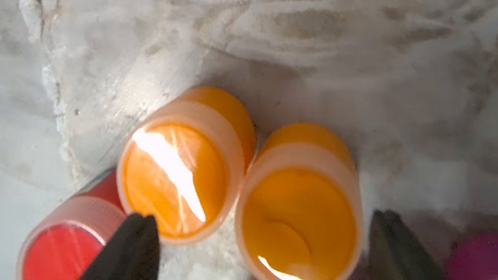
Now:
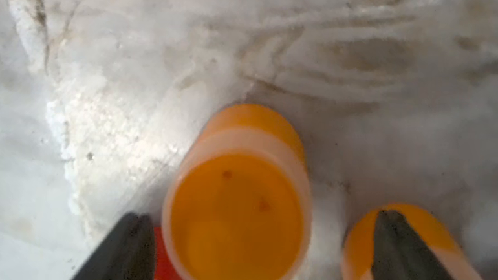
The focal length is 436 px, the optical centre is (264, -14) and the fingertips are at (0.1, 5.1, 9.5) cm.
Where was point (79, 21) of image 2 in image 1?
out of view
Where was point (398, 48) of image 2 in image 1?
[332, 18]
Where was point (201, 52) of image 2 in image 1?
[165, 24]
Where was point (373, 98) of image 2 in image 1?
[311, 63]
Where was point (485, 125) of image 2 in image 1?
[411, 87]
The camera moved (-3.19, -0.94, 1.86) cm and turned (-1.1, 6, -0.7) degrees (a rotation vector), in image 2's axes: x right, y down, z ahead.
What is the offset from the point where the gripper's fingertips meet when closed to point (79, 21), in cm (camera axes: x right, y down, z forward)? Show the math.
Same point in image 1: out of view, so can't triangulate
Depth: about 13.2 cm
Right of the camera = (x - centre x) * depth / focal length = (79 - 264) * 13.2 / 436 = -5.6 cm
Down from the camera = (y - centre y) * depth / focal length = (21 - (-14)) * 13.2 / 436 = 1.1 cm
Offset = (right, down, depth) - fingertips = (-5.6, 1.1, 13.2) - (0.1, 5.1, 9.5) = (-5.7, -4.0, 3.7) cm
If I closed now, would that point be between the fingertips? no
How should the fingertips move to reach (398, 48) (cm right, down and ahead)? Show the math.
Same point in image 1: (332, 18)
Lens distortion: small
Without the rotation = (332, 18) rotated by (1.1, -6, 0.7) degrees = (285, 10)
Shift in x = 285 - 398 = -113 px
Pixels from centre = 285 - 264 = 21 px
Depth = (focal length * move right - pixels from centre * move ahead) / shift = (436 * (-3.19) - 21 * 1.86) / (-113) = (-1390.84 - 39.06) / (-113) = -1429.9 / (-113) = 12.7 cm
Right of the camera = (x - centre x) * depth / focal length = (398 - 264) * 12.7 / 436 = 3.9 cm
Down from the camera = (y - centre y) * depth / focal length = (48 - (-14)) * 12.7 / 436 = 1.8 cm
Offset = (right, down, depth) - fingertips = (3.9, 1.8, 12.7) - (0.1, 5.1, 9.5) = (3.8, -3.3, 3.2) cm
If I closed now, would that point be between the fingertips? no
